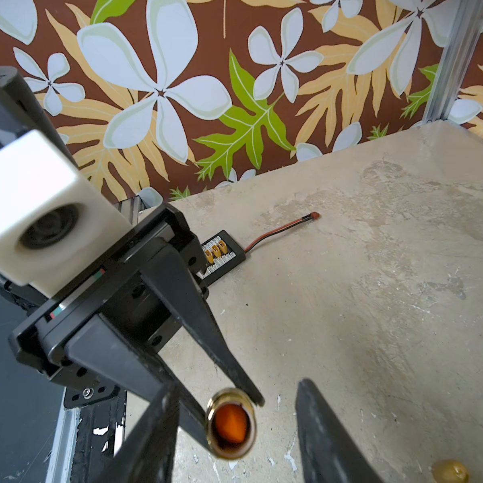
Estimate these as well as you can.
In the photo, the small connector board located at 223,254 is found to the left of the gripper.
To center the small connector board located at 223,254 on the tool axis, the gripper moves 23 mm to the left and 136 mm down.
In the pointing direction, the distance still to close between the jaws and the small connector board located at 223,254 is 336 mm.
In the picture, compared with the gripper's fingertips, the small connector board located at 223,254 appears higher.
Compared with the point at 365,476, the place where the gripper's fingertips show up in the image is higher.
